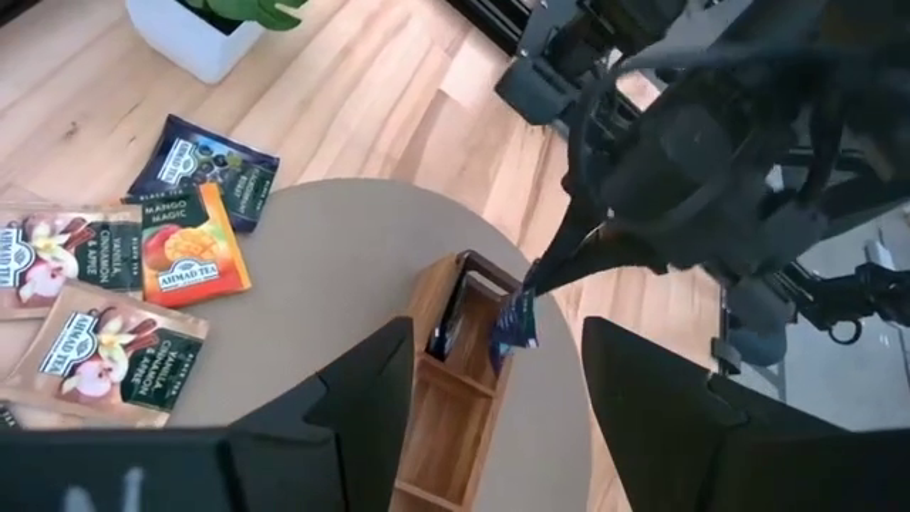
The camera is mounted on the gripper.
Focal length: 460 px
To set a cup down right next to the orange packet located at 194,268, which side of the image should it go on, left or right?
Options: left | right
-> left
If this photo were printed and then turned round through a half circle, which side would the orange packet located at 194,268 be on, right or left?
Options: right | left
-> right
